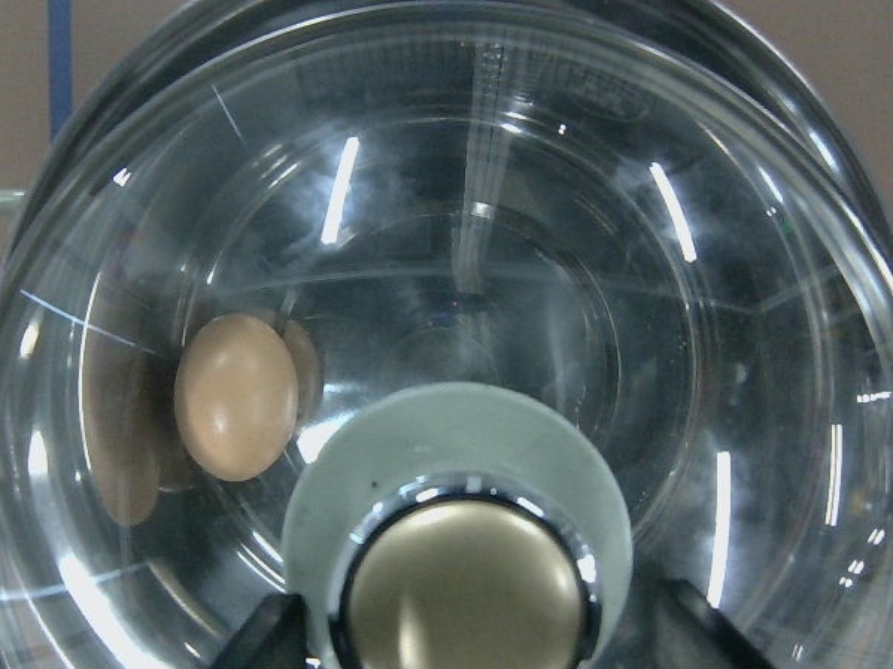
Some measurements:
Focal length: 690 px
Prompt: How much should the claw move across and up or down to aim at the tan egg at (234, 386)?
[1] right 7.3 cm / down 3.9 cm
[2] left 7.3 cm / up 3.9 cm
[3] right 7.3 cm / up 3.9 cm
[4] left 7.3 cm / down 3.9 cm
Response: 2

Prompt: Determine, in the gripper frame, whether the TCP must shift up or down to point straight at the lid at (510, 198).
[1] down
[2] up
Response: 2

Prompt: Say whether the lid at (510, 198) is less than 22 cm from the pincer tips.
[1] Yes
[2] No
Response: 1

